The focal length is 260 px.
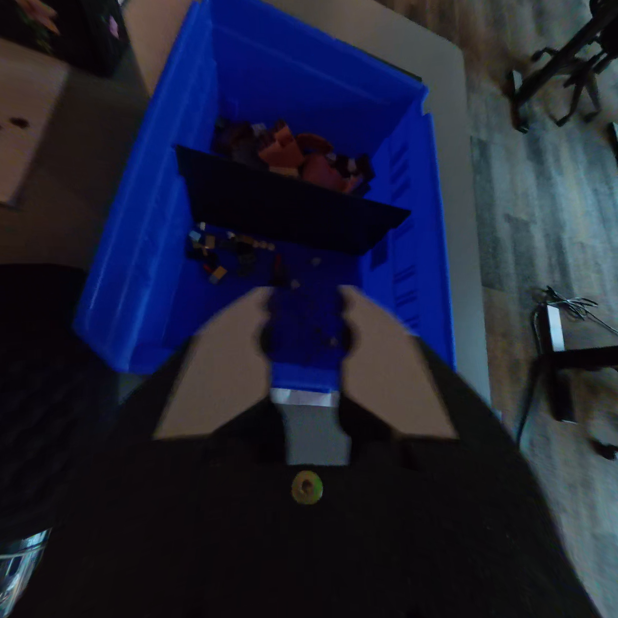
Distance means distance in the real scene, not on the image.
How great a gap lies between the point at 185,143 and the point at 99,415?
0.211 m

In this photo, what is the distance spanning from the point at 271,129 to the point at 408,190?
165 mm

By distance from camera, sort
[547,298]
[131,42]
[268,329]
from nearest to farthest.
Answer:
[268,329], [131,42], [547,298]

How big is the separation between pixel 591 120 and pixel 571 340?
201.2 centimetres

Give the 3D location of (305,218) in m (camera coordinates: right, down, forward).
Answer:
(-0.003, -0.084, 0.239)

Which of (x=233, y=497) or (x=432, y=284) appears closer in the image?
(x=233, y=497)

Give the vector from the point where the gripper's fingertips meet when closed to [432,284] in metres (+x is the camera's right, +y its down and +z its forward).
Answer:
(0.098, -0.009, 0.059)

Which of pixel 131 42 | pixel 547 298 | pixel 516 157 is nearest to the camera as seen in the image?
pixel 131 42

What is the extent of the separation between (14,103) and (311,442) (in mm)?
413

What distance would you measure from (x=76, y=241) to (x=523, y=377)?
1596 mm

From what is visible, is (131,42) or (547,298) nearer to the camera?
(131,42)

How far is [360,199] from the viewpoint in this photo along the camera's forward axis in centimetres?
21.9

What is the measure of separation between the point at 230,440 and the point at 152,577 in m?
0.026

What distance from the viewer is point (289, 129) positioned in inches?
11.67

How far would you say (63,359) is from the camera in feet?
0.608

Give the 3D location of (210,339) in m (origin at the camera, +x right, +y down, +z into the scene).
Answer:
(-0.035, 0.011, 0.090)

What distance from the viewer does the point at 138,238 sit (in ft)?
0.497

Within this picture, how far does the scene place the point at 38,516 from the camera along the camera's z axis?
0.164m

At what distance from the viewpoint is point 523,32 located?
213.0 centimetres

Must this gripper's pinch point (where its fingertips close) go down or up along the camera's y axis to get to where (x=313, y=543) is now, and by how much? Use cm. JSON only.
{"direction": "down", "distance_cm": 4.9}

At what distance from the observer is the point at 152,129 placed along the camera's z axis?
0.491 ft

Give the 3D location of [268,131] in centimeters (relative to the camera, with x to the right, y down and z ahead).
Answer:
(-4.4, -19.4, 28.3)

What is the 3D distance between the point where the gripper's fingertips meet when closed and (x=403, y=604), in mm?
119

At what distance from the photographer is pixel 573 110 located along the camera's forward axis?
1834 mm

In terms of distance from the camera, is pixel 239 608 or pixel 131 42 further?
pixel 131 42

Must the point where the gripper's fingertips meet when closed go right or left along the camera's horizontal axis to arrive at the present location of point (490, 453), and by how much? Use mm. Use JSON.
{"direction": "right", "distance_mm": 42}

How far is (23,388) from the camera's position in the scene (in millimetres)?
175
